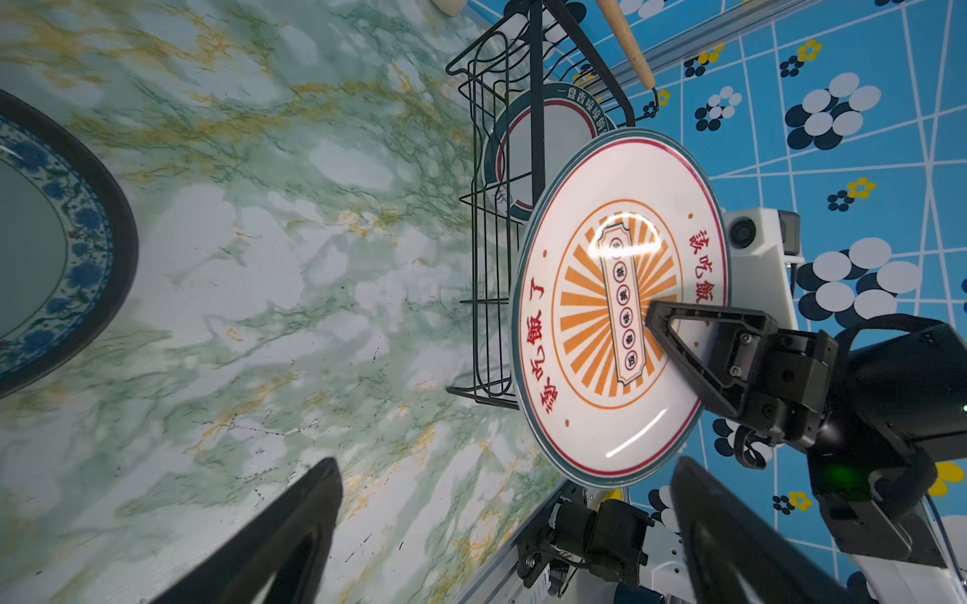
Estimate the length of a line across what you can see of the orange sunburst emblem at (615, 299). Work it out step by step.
True span: about 10.8 cm
Endpoints: (592, 405), (638, 202)
Apparent span = sqrt((638 - 592)^2 + (405 - 202)^2) = 208 px
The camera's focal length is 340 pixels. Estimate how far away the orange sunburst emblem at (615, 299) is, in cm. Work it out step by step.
Distance from the camera = focal length * true span / apparent span = 340 * 10.8 / 208 = 17.7 cm
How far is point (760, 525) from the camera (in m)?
0.07
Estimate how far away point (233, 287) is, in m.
0.26
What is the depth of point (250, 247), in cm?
26.6
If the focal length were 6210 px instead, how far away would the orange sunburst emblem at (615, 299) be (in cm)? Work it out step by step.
Distance from the camera = focal length * true span / apparent span = 6210 * 10.8 / 208 = 322.4 cm
